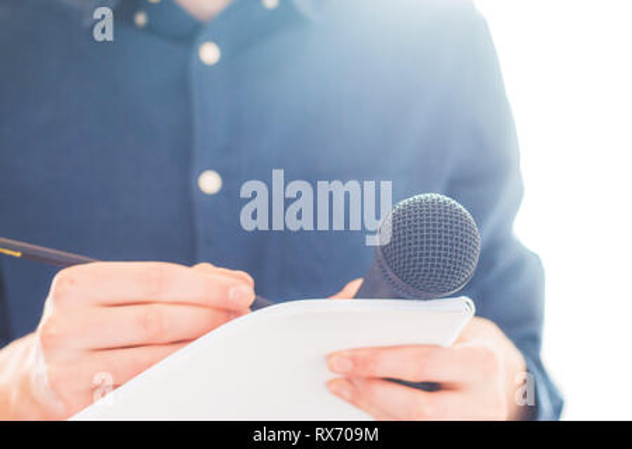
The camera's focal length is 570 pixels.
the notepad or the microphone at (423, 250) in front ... microphone
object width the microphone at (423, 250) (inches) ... 1.9
